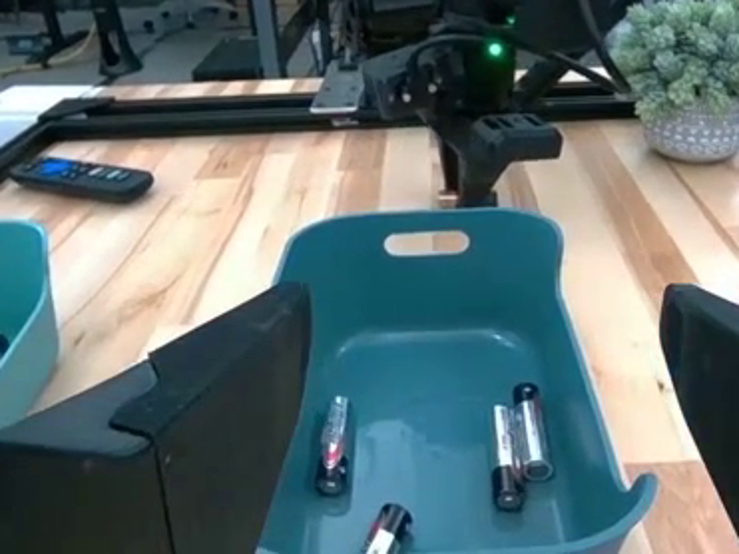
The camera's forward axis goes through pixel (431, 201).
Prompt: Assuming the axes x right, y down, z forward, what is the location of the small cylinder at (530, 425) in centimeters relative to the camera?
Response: (4.7, 10.7, 30.7)

